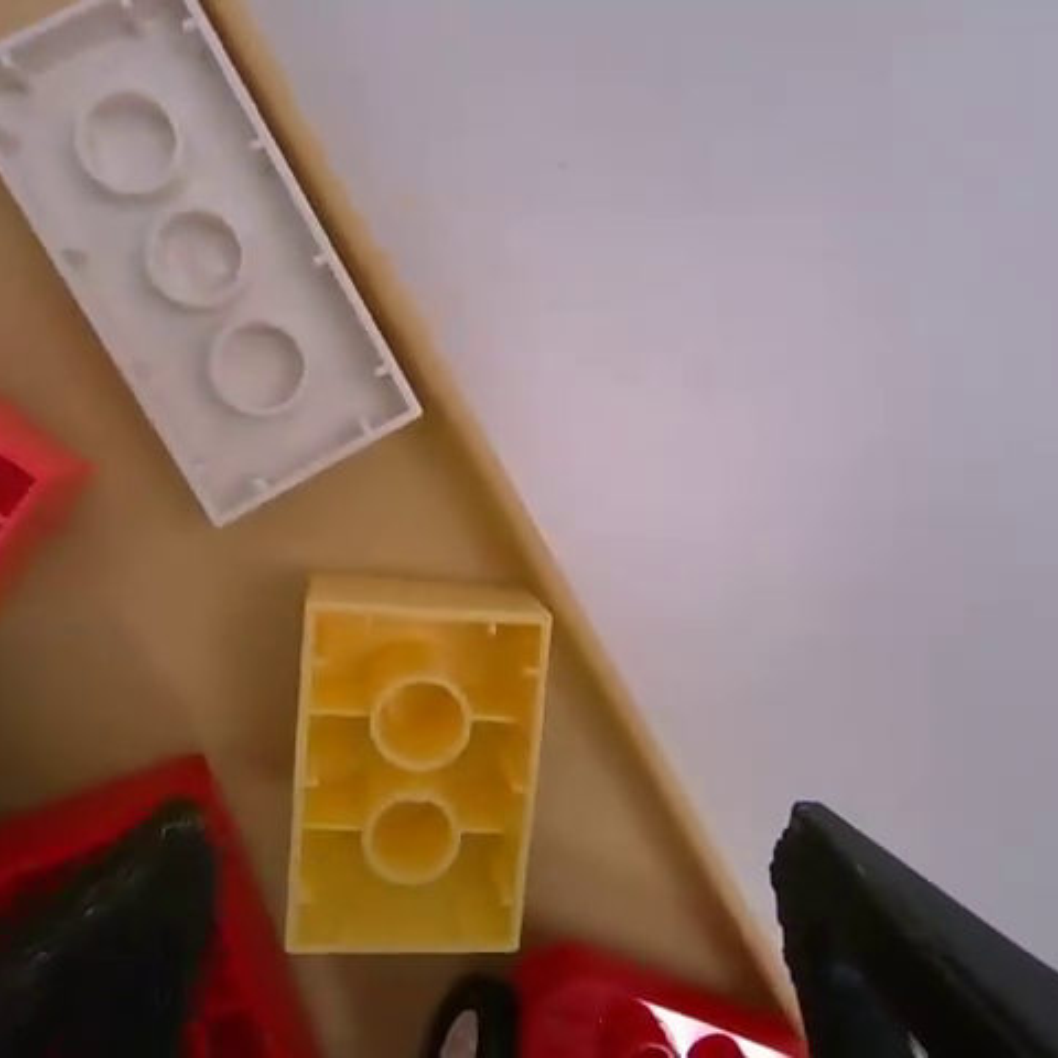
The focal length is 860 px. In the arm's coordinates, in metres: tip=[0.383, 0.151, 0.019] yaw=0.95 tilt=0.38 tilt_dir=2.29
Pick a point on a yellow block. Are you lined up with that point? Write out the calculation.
Yellow block: pixel (415, 763)
Going straight down, the gripper lands at: (479, 783)
Gap right in the picture ≈ -0.009 m
Gap up in the picture ≈ 0.004 m
Picture right, in the arm's axes = (cos(yaw), sin(yaw)) = (cos(0.95), sin(0.95)) = (0.582, 0.813)
Picture up, in the arm's axes = (-sin(yaw), cos(yaw)) = (-0.813, 0.582)
Move = gap right × picture right + gap up × picture up = -0.009 × (0.582, 0.813) + 0.004 × (-0.813, 0.582) = (-0.008, -0.005) m
New position = tip + move = (0.383, 0.151) + (-0.008, -0.005) = (0.375, 0.146) m
Length of the move = √((-0.008)² + (-0.005)²) = 0.009 m
Lined up (within 0.02 m)? 0.009 < 0.02, so yes
